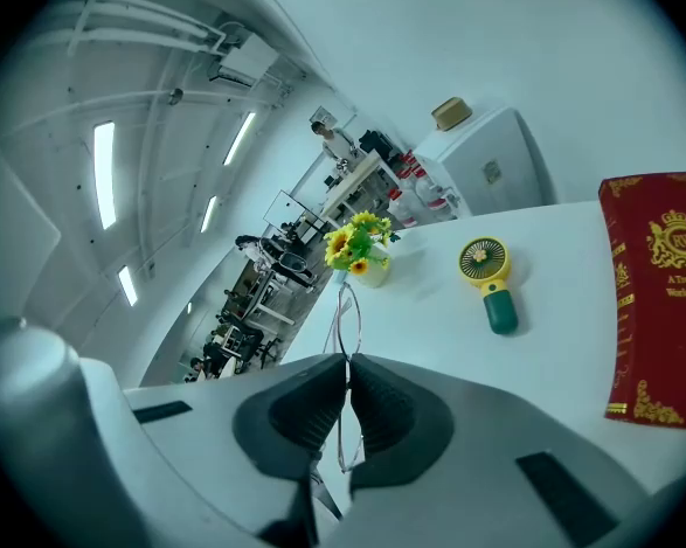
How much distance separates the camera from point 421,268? 36.5 cm.
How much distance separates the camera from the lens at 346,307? 51.3 cm.
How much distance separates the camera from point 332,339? 48.5 cm.
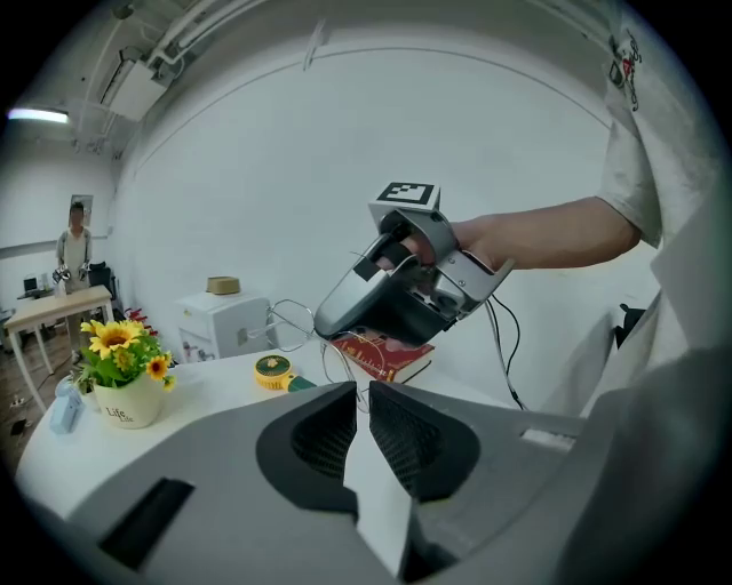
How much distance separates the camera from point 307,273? 68.1 cm.
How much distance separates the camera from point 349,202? 60.9 cm.
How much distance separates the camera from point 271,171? 62.6 cm.
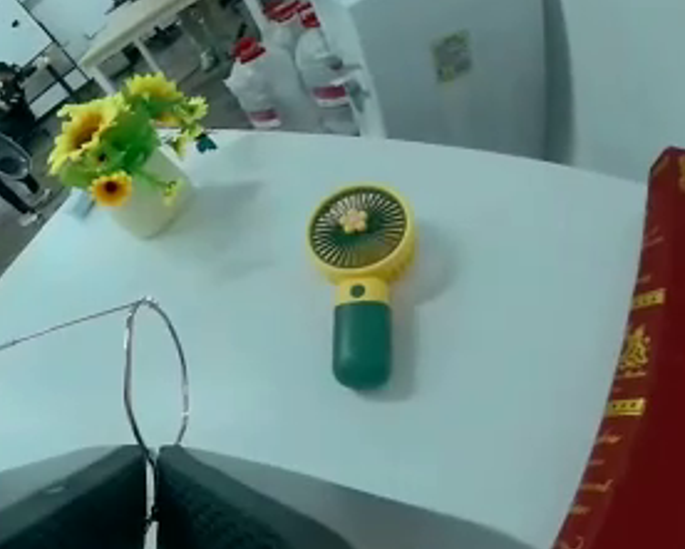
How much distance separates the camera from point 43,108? 363.0 cm.
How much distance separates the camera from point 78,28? 335.6 cm.
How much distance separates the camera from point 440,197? 33.1 cm.
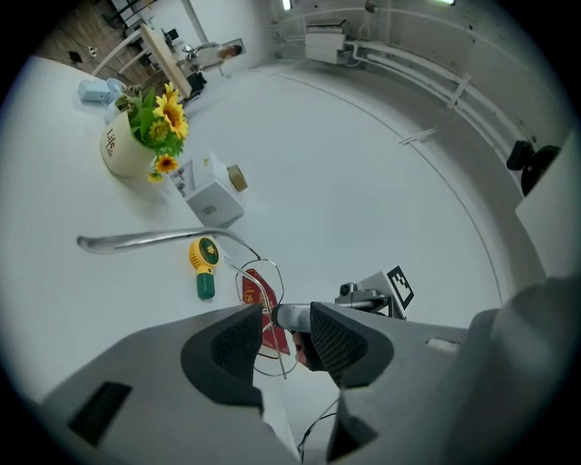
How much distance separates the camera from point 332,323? 7.9 cm.
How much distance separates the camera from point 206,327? 6.0 cm.
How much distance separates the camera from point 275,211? 74.8 cm.
